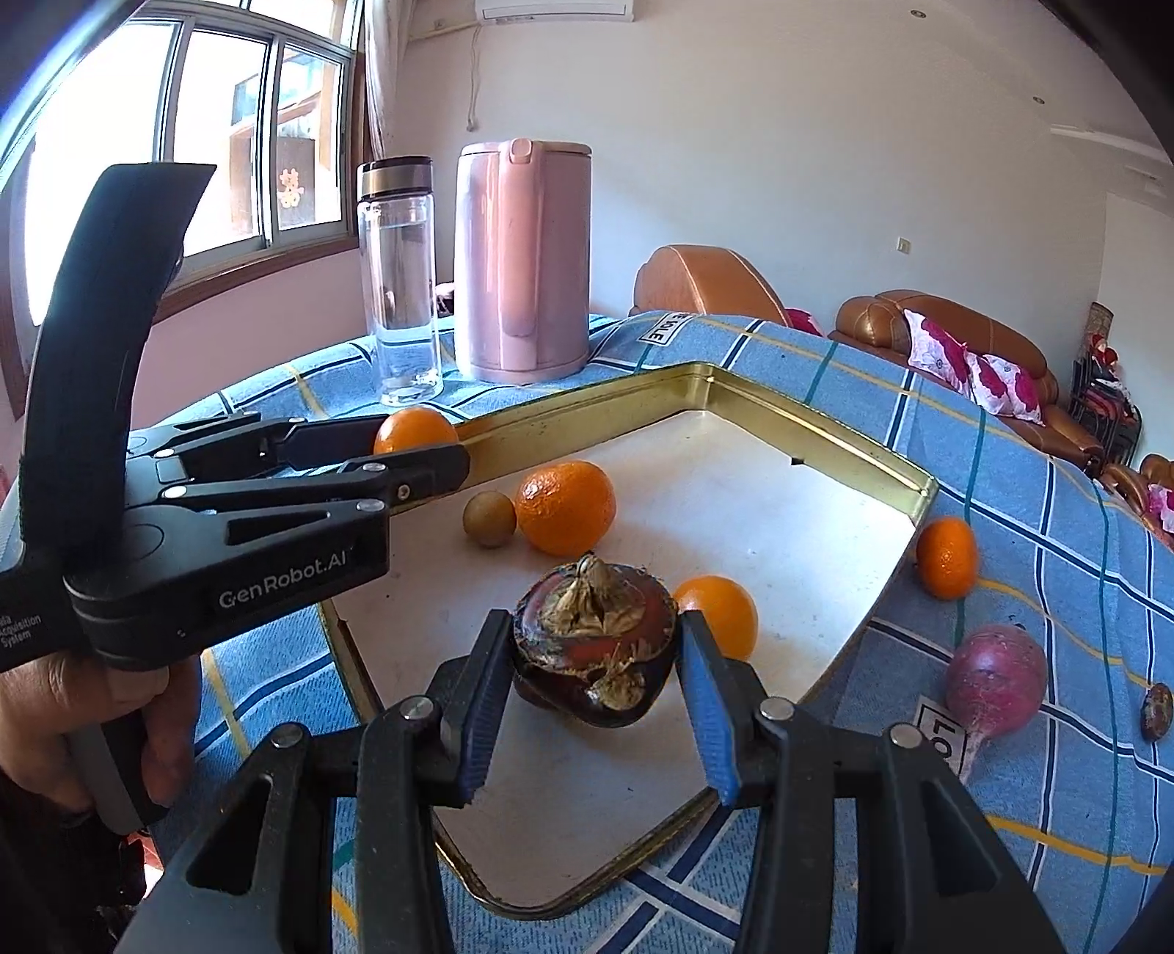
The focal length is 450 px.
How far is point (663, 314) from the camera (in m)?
0.444
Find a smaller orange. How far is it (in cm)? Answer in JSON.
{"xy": [723, 613], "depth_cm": 14.9}
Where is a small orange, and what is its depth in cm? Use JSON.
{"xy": [947, 556], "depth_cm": 18.7}
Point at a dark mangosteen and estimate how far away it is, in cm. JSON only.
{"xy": [595, 650], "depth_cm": 9.9}
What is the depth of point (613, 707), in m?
0.095
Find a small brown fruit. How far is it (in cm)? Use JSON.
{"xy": [490, 519], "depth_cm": 20.4}
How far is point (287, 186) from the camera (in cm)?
119.9
